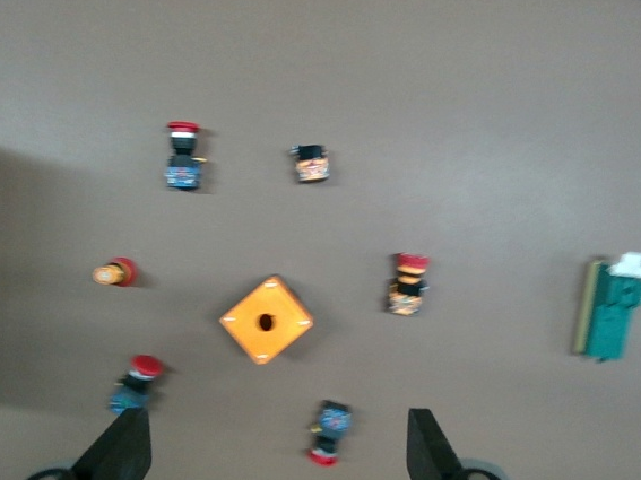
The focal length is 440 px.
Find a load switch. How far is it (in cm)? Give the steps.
Position in the image: (612, 322)
Edge pixels: (598, 359), (620, 255)
Size in the image = √((620 − 598)² + (359 − 255)²) = 106 px
Real size ≈ 13.6 cm
Depth = focal length × real size / size in the image = 440 × 13.6 / 106 = 56.5 cm
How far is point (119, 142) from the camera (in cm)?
54.9
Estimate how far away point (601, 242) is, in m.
0.554
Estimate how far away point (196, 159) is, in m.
0.530
